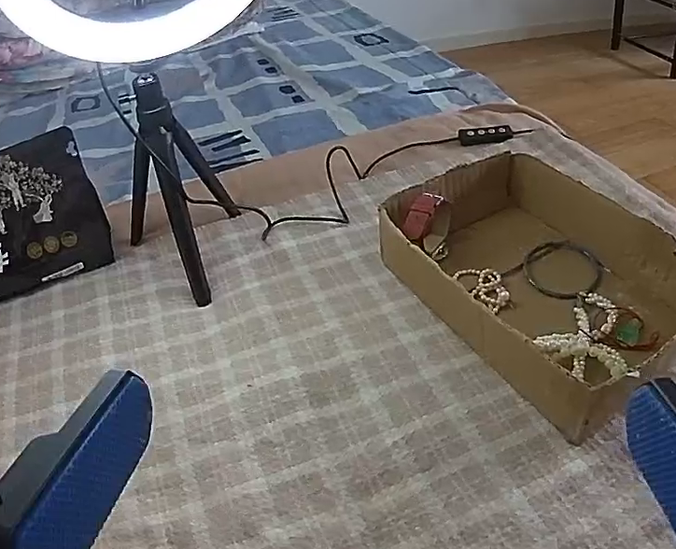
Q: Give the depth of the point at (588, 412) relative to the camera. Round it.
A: It's about 0.33 meters away.
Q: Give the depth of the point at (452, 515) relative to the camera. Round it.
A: It's about 0.33 meters away.
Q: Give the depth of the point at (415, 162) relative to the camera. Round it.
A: It's about 0.66 meters away.
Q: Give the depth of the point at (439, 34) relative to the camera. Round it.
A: It's about 1.84 meters away.
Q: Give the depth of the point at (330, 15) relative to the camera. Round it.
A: It's about 1.28 meters away.
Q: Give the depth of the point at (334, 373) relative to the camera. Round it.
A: It's about 0.43 meters away.
